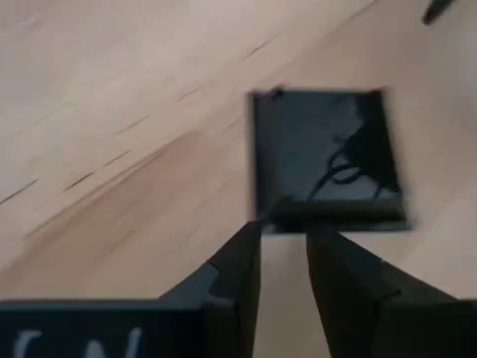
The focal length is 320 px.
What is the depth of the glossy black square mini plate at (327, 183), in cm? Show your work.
True size ≈ 5.8 cm
Edges: (253, 161), (394, 158)
Size in pixels = √((394 - 253)² + (161 - 158)²) = 141 px
Depth = focal length · true size / size in pixels = 320 · 5.8 / 141 = 13.2 cm
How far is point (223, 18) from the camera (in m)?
0.15
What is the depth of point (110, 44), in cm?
14.2
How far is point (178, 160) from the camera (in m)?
0.12
